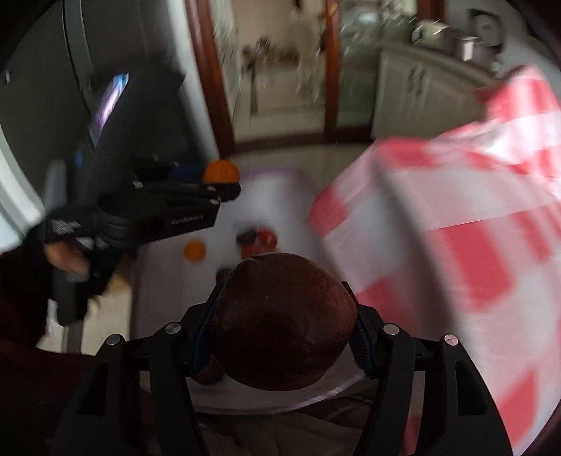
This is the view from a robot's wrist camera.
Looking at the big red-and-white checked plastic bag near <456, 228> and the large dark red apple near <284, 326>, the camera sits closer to the large dark red apple.
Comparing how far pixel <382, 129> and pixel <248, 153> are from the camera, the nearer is pixel <382, 129>.
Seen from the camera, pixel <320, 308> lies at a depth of 7.7 cm.
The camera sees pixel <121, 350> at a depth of 5.5 cm.
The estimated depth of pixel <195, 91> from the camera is 102.5 cm.
